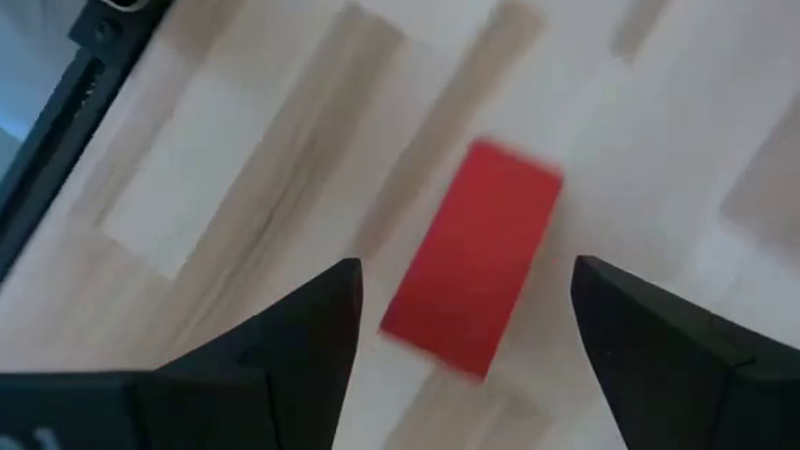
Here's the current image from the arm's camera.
(1) Robot, how far forward along the gripper's pointing direction is the red block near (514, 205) from your fingertips, in centimeters? No need to be exact. Spell it out.
Solution: two centimetres
(2) Horizontal alignment with the red block requires moving which way, left or right?
Solution: right
